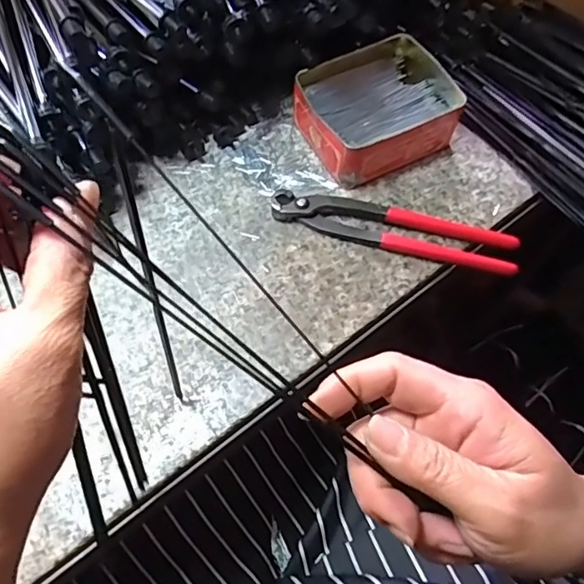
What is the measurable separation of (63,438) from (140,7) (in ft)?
1.175

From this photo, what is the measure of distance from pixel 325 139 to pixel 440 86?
0.119 metres

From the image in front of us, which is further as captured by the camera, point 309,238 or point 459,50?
point 459,50

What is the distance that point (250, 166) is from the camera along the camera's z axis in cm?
47.6

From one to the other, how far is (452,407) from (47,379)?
0.473 ft

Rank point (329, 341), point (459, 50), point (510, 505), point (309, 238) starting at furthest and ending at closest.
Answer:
point (459, 50), point (309, 238), point (329, 341), point (510, 505)

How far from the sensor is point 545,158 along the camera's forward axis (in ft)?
1.548

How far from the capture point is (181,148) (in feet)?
1.535

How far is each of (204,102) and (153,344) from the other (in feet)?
0.668

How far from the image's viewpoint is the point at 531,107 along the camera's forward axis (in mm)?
502

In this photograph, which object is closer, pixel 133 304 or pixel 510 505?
pixel 510 505

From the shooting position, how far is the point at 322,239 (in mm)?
442

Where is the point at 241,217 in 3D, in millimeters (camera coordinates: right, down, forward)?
(-42, -62, 451)

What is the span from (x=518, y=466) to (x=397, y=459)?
1.72 inches

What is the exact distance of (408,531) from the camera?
0.202 m

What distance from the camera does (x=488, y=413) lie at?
0.206m

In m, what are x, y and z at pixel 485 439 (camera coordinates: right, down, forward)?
(0.073, 0.056, 0.203)

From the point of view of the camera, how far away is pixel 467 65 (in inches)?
21.36

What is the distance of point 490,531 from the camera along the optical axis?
190 mm

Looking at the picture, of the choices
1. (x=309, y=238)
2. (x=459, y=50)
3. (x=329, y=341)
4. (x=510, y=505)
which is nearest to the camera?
(x=510, y=505)

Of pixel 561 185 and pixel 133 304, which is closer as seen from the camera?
pixel 133 304

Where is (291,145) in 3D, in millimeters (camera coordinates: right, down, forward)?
(-1, -132, 489)

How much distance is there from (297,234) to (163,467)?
0.210 m
